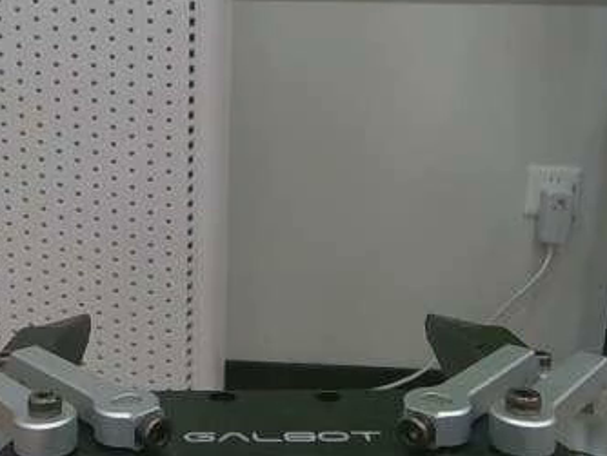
the surface at x=551, y=100 z distance from camera:
118.2 centimetres
the surface at x=304, y=200 depth (from camera):
122.0 centimetres
closer: the surface at x=266, y=373 or the surface at x=22, y=40:
the surface at x=22, y=40
the surface at x=35, y=4/the surface at x=280, y=15 farther from lens:
the surface at x=280, y=15
line length the surface at x=35, y=4 to the surface at x=22, y=40:
3.5 centimetres
the surface at x=507, y=75 camera distance:
116.6 centimetres
